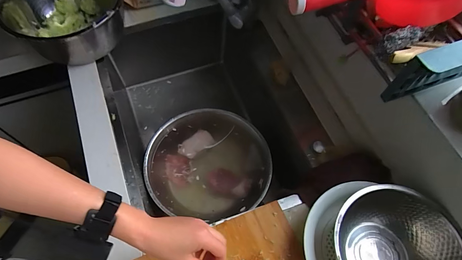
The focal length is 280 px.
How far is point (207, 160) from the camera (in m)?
0.674
